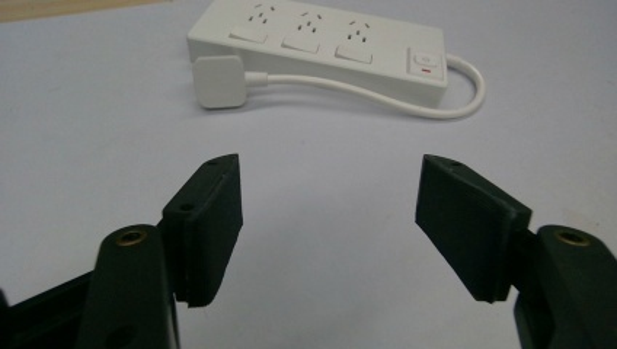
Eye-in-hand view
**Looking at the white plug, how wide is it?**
3.7 centimeters

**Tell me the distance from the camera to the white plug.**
22.9 centimeters

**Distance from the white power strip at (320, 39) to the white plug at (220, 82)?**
9.5 centimeters

